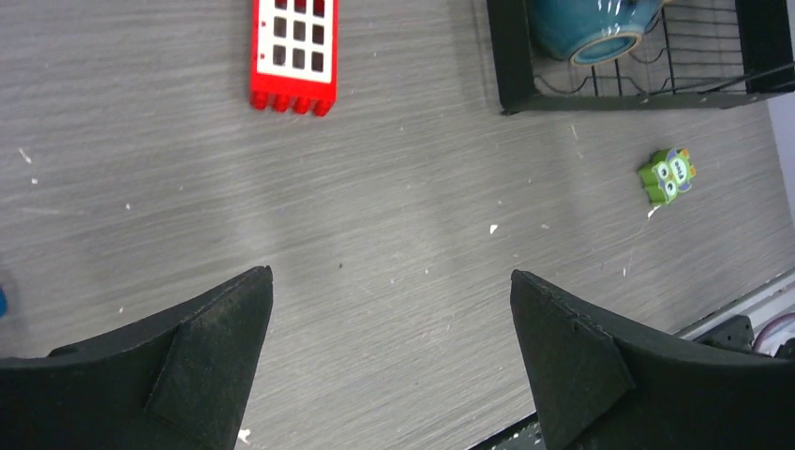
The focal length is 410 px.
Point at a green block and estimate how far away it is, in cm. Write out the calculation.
Location: (667, 173)
Opposite edges: (658, 151), (676, 195)
Size in pixels = sqrt((676 - 658)**2 + (195 - 151)**2) = 48 px
Real size ~ 5.7 cm
Distance from the camera = focal length * real size / size in pixels = 410 * 5.7 / 48 = 48.7 cm
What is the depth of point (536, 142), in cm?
42.4
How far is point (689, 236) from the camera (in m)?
0.507
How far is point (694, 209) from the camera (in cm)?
51.4
